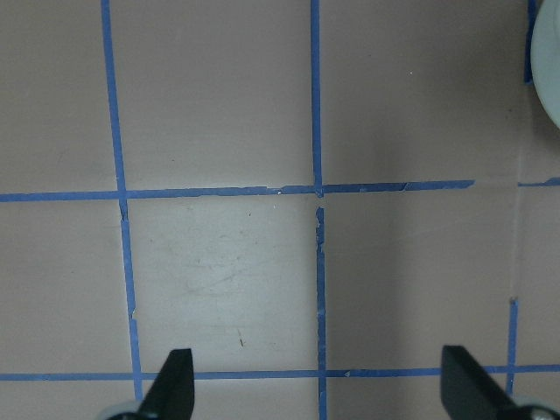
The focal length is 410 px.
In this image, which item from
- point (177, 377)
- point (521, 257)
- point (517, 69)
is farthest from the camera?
point (521, 257)

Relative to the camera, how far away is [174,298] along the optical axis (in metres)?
0.511

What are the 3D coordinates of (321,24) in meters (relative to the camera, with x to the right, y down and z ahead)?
(0.044, -0.211, 0.459)

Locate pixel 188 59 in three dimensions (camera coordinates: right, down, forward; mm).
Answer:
(-108, -176, 467)

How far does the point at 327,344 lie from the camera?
516mm

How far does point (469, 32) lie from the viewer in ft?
1.497

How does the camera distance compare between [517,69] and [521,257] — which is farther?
[521,257]

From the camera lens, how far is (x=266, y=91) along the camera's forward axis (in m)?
0.471

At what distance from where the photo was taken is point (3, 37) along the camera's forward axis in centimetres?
46.7

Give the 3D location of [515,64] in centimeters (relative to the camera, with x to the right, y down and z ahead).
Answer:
(26.6, -16.8, 46.1)

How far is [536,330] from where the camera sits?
50.8 cm

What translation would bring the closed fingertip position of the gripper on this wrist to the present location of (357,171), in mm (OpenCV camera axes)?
(77, -106, 322)

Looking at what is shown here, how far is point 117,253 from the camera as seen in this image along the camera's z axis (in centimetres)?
50.4

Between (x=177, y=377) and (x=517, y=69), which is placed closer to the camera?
(x=177, y=377)

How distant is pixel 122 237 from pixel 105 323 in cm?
11.6

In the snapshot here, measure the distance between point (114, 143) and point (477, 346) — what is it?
1.688 feet

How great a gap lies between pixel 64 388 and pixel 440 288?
1.653 feet

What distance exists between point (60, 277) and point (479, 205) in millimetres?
523

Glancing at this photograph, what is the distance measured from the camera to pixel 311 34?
0.460 metres

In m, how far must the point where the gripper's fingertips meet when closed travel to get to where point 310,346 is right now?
0.376

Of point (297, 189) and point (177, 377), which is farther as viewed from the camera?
point (297, 189)

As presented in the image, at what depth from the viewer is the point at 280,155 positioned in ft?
1.580

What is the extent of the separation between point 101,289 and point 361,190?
346 millimetres

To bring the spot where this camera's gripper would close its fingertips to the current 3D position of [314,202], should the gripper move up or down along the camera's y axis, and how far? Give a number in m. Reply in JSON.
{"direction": "up", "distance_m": 0.068}

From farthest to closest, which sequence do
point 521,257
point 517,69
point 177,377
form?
point 521,257 > point 517,69 > point 177,377

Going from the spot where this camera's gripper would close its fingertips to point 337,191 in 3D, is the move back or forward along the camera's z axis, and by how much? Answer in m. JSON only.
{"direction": "forward", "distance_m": 0.327}
